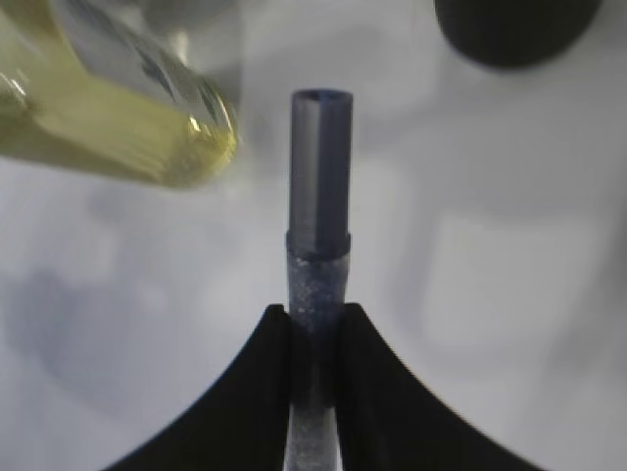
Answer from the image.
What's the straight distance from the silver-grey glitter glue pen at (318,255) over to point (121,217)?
~26.0 cm.

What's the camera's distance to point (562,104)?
~23.5 cm.

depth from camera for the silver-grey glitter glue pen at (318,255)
~9.9 cm.

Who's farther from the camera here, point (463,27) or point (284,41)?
Point (284,41).

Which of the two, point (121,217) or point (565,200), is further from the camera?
Point (121,217).

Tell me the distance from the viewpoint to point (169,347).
~30.7 cm.

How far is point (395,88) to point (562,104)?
~8.3 cm.

